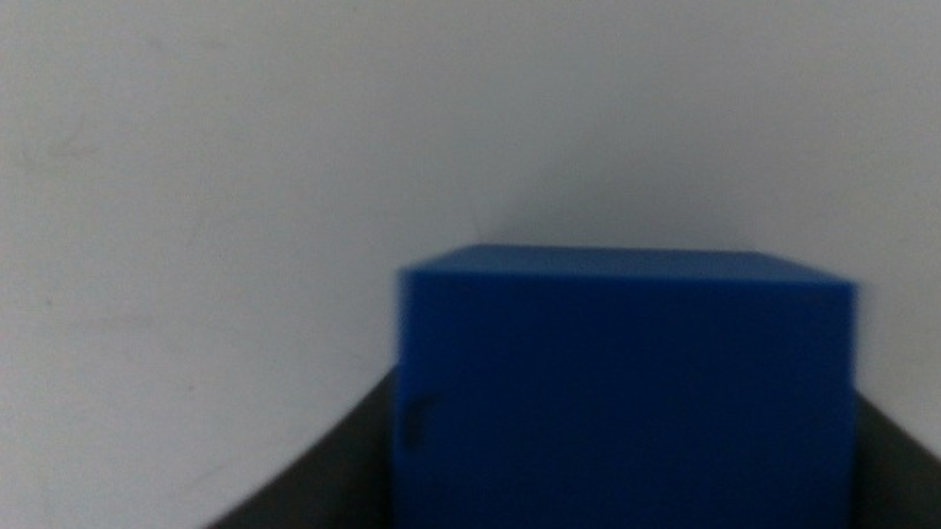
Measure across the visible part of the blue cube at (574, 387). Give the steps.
True span ≈ 5.2 cm
Opposite edges: (397, 387), (851, 387)
Span in pixels = 851 - 397 = 454 px
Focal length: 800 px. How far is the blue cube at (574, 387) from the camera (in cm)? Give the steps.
Depth = focal length × true span / span in pixels = 800 × 5.2 / 454 = 9.2 cm
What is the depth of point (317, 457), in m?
0.09
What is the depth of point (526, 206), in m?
0.14
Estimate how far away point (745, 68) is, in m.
0.14
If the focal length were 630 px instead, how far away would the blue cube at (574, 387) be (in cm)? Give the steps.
Depth = focal length × true span / span in pixels = 630 × 5.2 / 454 = 7.2 cm
